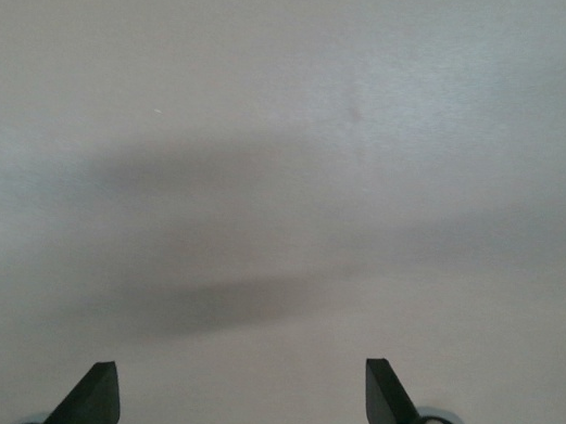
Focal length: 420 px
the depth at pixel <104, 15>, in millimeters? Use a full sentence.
Pixel <104, 15> is at a depth of 246 millimeters.
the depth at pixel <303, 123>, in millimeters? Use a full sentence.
Pixel <303, 123> is at a depth of 256 millimeters.
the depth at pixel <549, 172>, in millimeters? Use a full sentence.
Pixel <549, 172> is at a depth of 261 millimeters.
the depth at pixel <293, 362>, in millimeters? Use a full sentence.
Pixel <293, 362> is at a depth of 283 millimeters.
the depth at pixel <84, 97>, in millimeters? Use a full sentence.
Pixel <84, 97> is at a depth of 253 millimeters.
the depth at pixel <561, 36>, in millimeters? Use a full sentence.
Pixel <561, 36> is at a depth of 248 millimeters.
